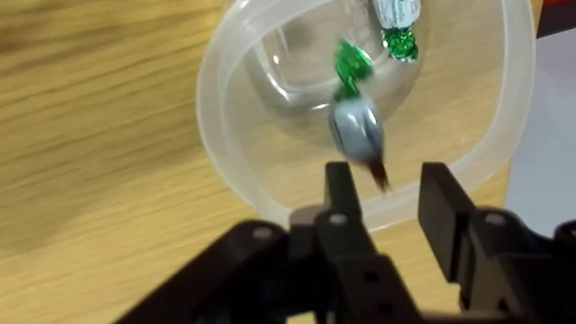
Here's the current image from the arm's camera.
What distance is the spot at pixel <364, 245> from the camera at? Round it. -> 12 centimeters
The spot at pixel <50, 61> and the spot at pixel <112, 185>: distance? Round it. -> 8 centimeters
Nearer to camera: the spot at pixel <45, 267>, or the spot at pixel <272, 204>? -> The spot at pixel <272, 204>
